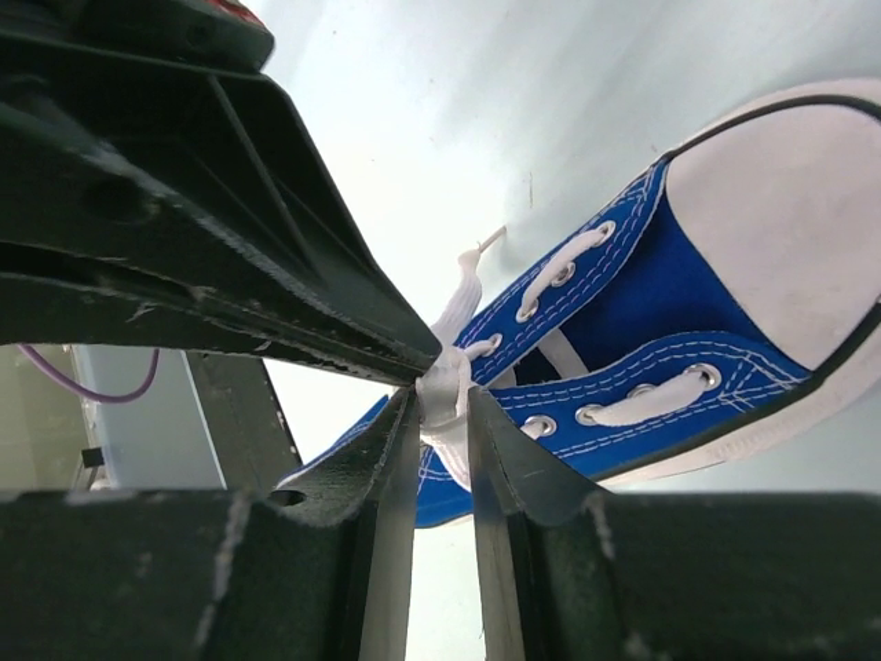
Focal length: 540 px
Q: Quick one: lateral offset from the jaws to the shoe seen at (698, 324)? No need to be exact. Don't use digits.
A: right: seven centimetres
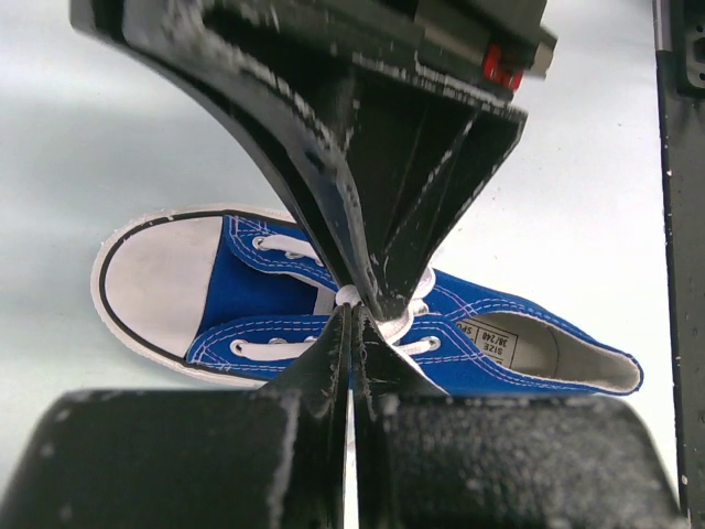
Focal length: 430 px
Q: Quick one: lateral offset from the jaws to the shoe? No need to be exact. Don't use digits.
A: left: six centimetres
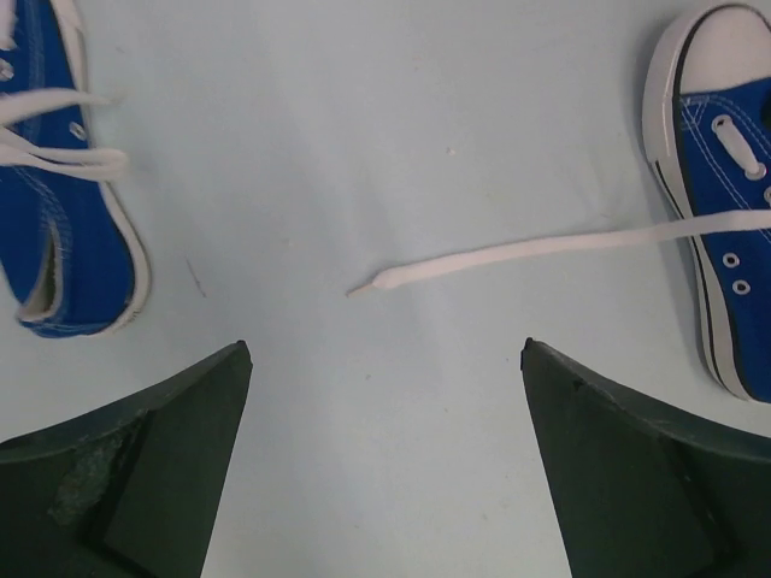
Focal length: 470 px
Q: Quick one: lateral offset from the jaws to the shoe seen at (74, 258)? No need to be exact. Don't use digits.
A: left: eighteen centimetres
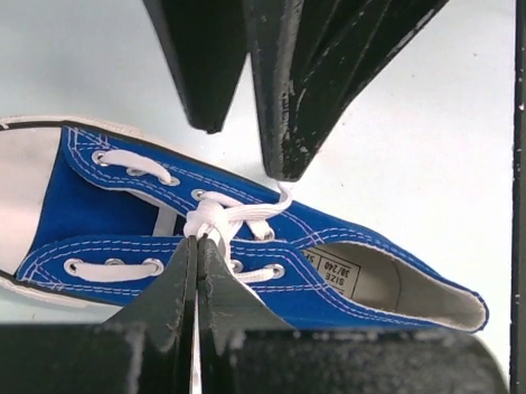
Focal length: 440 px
Q: Quick one: lateral offset from the jaws to the shoe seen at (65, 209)? No need to be exact. Don't use digits.
A: left: six centimetres
